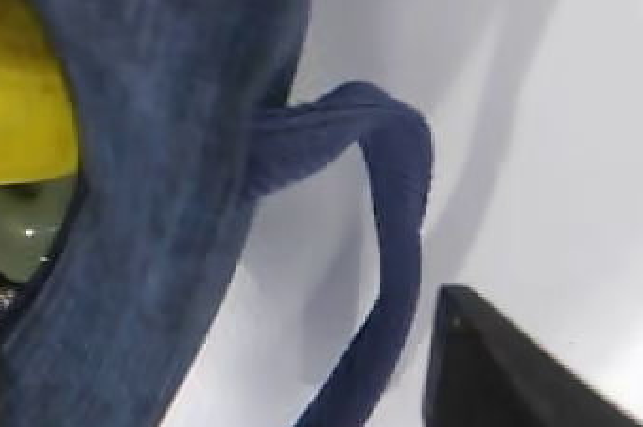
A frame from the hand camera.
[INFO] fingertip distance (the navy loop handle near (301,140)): 0.040 m
